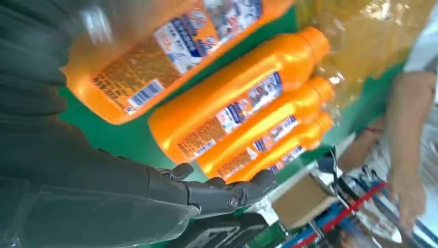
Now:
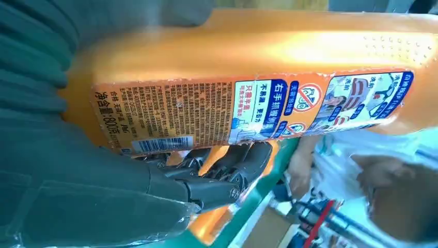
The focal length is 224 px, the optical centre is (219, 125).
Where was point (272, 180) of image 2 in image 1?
[319, 152]
